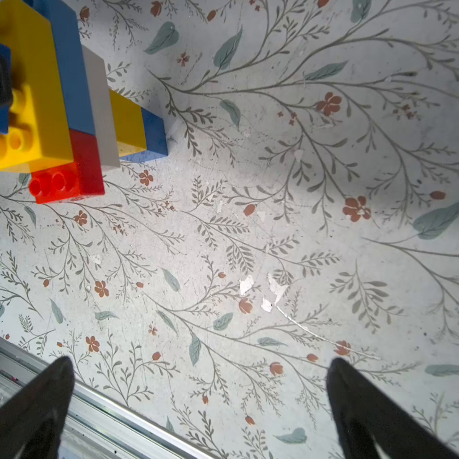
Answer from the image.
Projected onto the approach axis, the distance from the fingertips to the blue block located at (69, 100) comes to 8.1 cm.
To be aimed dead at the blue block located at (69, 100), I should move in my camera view up.
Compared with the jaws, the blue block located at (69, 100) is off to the left.
